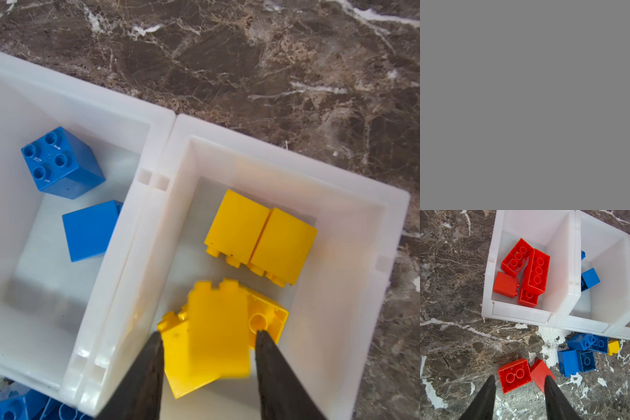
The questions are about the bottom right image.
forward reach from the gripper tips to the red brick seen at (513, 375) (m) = 0.062
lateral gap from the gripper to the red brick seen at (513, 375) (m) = left: 0.008
